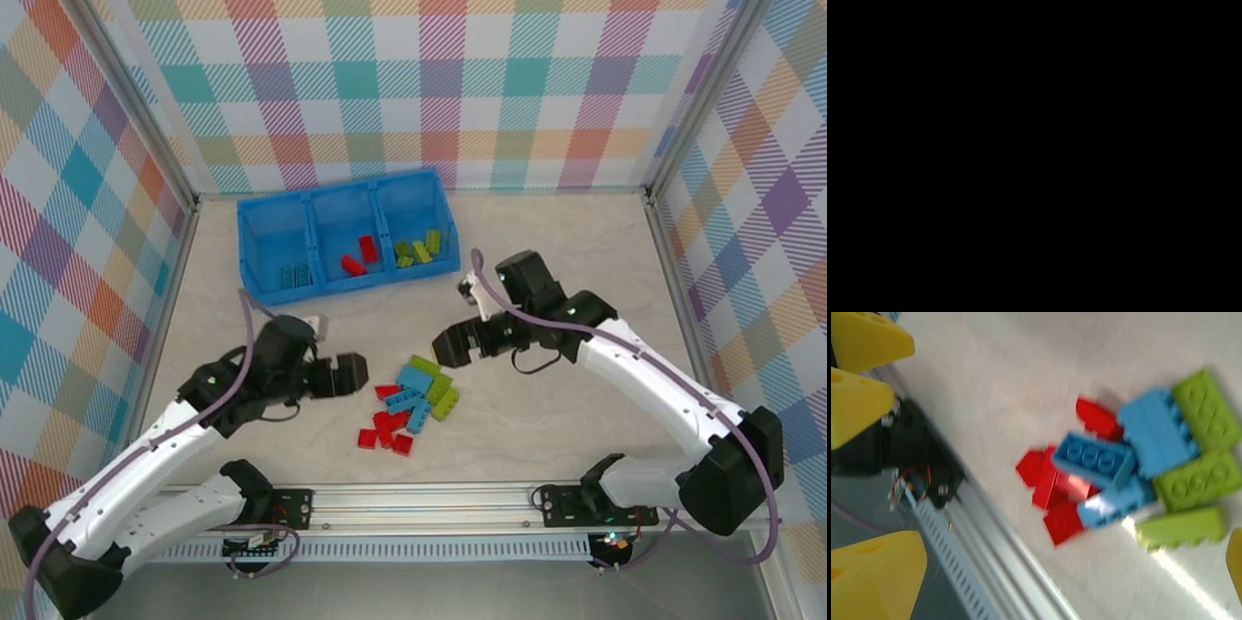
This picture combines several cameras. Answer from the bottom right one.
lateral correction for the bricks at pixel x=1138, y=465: Right by 54 millimetres.
